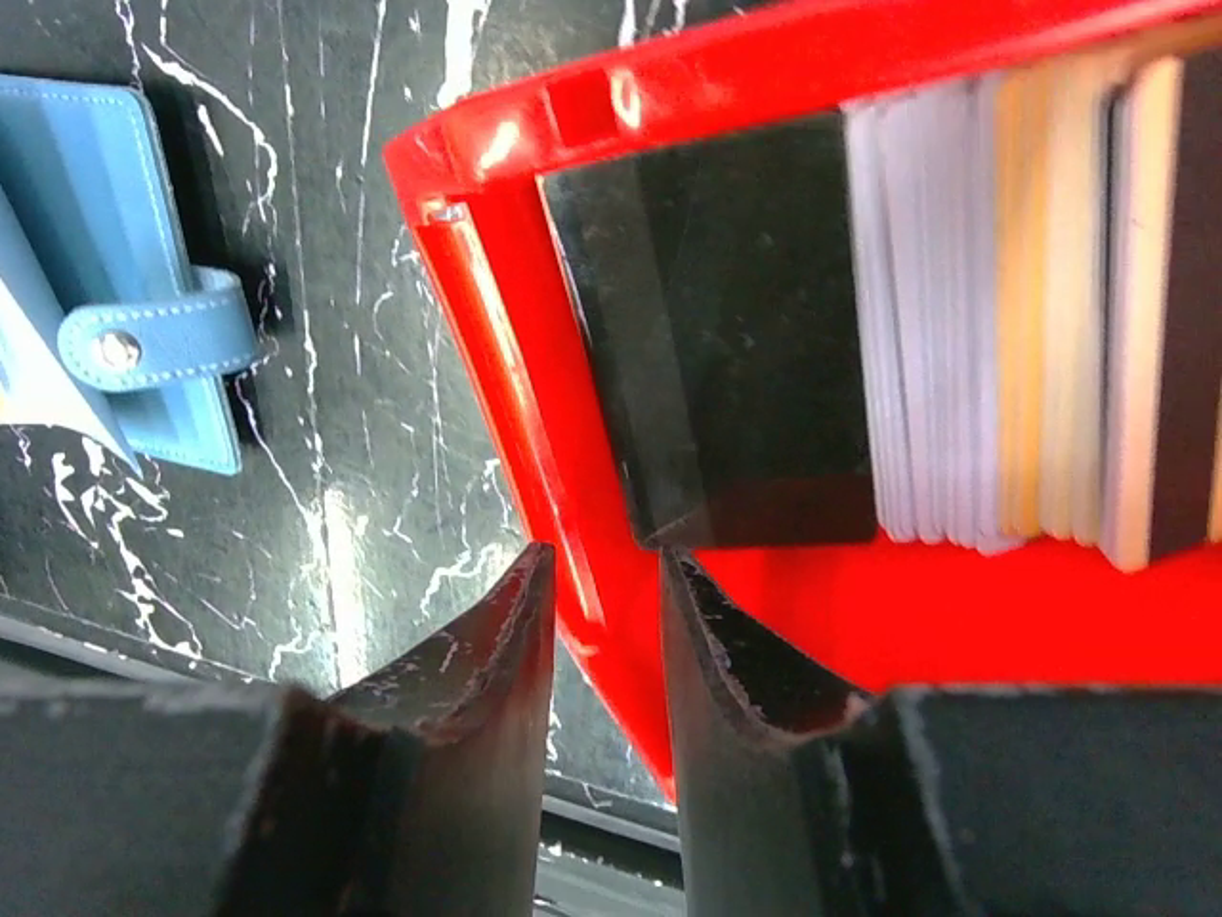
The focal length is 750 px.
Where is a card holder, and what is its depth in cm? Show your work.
Location: (149, 329)
Endpoints: (128, 88), (128, 461)
Apparent size = 461 - 88 = 373 px
Actual size ≈ 9.6 cm
Depth = focal length * actual size / apparent size = 750 * 9.6 / 373 = 19.3 cm
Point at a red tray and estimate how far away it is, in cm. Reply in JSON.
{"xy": [884, 612], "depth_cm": 15.4}
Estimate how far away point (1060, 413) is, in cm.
13.2
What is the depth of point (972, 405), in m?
0.137
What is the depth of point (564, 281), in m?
0.152
